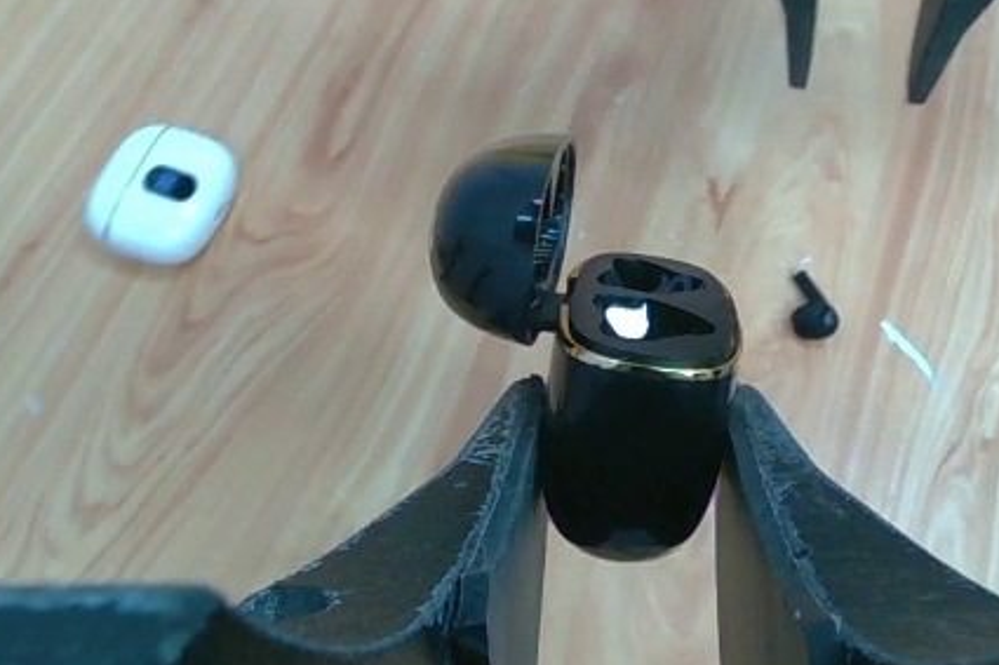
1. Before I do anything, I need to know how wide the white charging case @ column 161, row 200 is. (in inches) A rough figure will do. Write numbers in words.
Two inches.
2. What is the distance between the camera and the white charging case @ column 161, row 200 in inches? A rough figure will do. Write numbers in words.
Fourteen inches.
